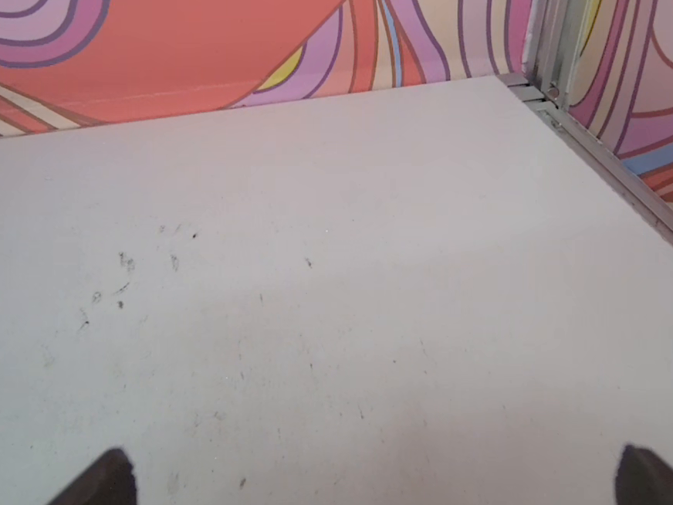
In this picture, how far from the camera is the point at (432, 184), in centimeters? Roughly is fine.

33

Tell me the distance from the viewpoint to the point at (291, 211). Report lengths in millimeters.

322

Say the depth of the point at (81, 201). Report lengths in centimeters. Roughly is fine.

34

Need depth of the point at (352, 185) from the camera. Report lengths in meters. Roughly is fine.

0.34

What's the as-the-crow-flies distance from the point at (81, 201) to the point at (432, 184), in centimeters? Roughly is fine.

22

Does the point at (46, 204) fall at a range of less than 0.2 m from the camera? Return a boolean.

False

